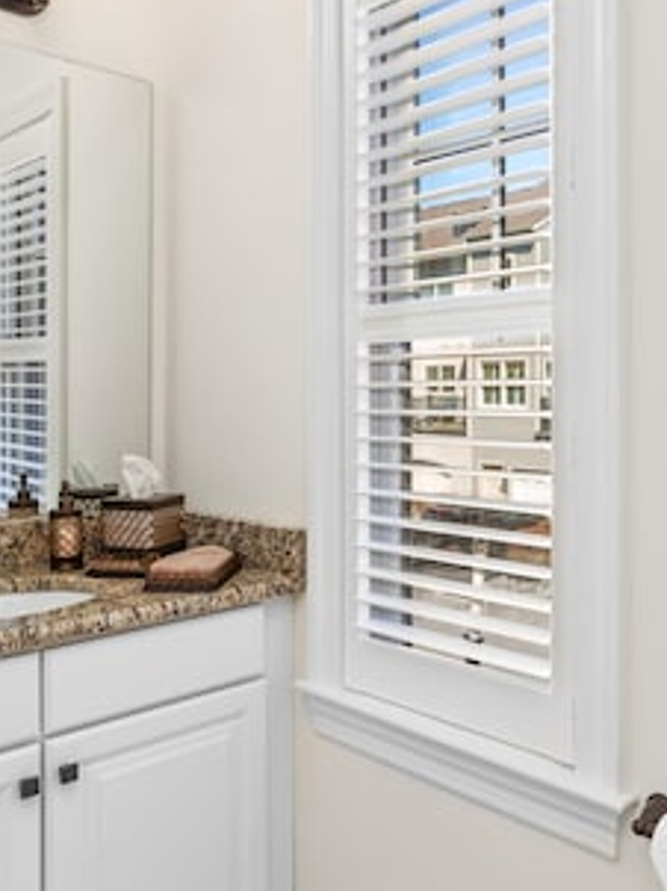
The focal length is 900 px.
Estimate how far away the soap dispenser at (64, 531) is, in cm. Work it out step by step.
Endpoints: (65, 481), (64, 571)
Physical size ~ 21.7 cm
Size in pixels = sqrt((65 - 64)**2 + (571 - 481)**2) = 90 px
Depth = focal length * physical size / size in pixels = 900 * 21.7 / 90 = 217.0 cm
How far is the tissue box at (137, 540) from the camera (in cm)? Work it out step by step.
Endpoints: (90, 536), (188, 536)
Physical size ~ 23.7 cm
Size in pixels = 188 - 90 = 98 px
Depth = focal length * physical size / size in pixels = 900 * 23.7 / 98 = 217.7 cm
